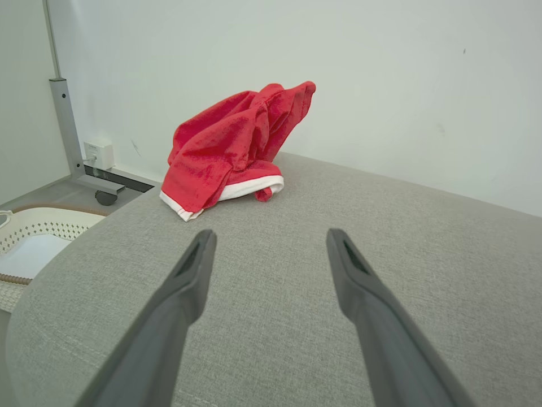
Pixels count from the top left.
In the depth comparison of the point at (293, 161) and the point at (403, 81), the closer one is the point at (293, 161).
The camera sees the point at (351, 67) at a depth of 0.646 m.
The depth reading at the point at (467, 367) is 0.211 m.
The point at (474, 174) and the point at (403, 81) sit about 0.285 m from each other.
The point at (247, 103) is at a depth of 0.374 m.
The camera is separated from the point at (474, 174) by 0.674 m.
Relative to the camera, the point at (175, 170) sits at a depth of 0.329 m.
